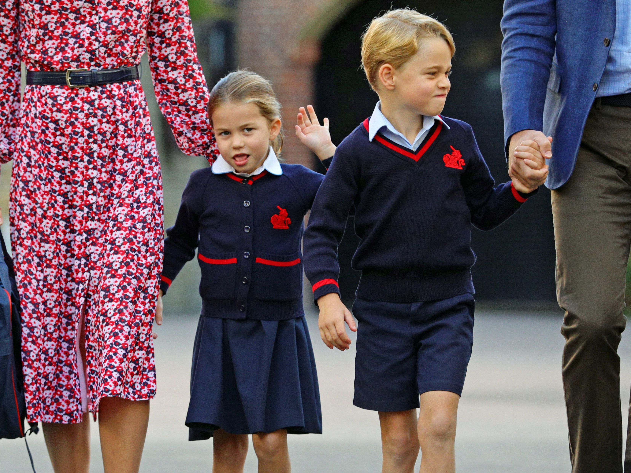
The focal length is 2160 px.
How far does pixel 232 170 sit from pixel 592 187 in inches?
50.0

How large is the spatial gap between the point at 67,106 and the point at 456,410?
1644mm

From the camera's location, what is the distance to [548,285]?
2309cm

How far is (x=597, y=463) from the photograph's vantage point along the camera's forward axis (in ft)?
22.4

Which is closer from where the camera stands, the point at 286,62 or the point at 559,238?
the point at 559,238

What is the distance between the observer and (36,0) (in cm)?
705

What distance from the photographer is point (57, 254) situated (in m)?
7.18

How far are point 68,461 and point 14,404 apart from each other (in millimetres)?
524

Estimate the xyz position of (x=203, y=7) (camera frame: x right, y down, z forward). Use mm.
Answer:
(-1102, -2263, 21316)

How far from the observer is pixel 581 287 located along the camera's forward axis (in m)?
6.83

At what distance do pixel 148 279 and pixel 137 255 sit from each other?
0.36ft

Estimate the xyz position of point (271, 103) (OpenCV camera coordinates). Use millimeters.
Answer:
(-150, -456, 7387)

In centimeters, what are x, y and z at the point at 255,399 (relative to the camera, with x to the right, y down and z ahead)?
(-20, 53, 703)

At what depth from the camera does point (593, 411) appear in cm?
681

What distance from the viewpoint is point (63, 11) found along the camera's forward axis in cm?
705

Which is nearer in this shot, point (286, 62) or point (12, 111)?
point (12, 111)

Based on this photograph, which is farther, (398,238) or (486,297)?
(486,297)

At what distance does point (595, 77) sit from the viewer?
684 cm

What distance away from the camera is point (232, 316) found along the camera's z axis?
7.20 meters

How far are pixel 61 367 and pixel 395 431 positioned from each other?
3.95 ft

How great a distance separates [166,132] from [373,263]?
1565 cm
